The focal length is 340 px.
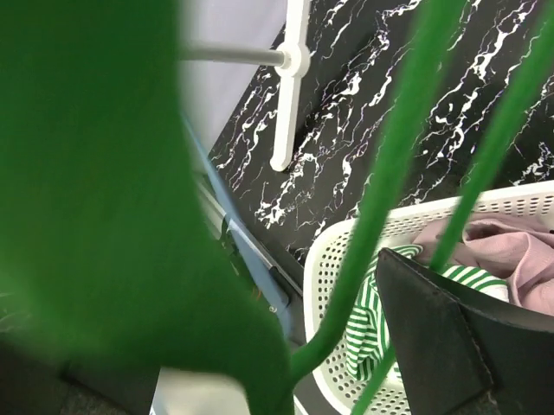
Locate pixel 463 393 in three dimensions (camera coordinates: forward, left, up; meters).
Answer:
(0.079, -0.043, -0.043)

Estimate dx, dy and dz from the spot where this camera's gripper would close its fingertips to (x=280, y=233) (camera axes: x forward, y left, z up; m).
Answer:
(0.464, -0.003, -0.020)

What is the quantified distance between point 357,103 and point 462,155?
0.625 ft

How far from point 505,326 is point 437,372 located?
3.5cm

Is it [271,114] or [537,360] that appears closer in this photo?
[537,360]

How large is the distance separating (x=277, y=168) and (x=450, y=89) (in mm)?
302

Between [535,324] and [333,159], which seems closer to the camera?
[535,324]

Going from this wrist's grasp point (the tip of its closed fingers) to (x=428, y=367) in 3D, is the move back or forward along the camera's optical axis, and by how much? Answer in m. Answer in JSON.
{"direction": "back", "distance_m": 0.052}

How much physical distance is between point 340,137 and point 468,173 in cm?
20.7

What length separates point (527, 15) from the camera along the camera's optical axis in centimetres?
42.4

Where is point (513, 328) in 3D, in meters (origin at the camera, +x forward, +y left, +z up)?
(0.062, -0.043, -0.022)

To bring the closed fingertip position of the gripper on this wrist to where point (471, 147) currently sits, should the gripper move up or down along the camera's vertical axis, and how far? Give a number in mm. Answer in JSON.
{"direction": "up", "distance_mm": 103}

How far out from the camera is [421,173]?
47.6 cm

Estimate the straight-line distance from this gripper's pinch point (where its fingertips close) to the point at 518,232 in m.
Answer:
0.298

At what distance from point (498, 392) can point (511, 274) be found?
326 mm

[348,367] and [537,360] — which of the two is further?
[348,367]

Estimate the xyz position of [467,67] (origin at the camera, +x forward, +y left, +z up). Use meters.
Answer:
(0.459, -0.255, 0.196)

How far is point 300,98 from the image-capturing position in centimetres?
63.1

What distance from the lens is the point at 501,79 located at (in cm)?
43.1

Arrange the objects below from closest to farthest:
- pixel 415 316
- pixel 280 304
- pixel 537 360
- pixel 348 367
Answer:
pixel 537 360 < pixel 415 316 < pixel 348 367 < pixel 280 304

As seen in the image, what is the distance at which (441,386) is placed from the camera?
3.53 inches

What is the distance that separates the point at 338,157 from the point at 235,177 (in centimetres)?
24.0

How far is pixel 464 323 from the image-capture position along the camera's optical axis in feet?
0.256

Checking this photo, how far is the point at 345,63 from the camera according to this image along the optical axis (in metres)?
0.582

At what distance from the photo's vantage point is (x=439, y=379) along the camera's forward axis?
0.091 m

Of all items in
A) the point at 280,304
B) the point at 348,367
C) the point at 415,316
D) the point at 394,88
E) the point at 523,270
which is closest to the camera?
the point at 415,316

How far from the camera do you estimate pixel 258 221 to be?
65.0 cm
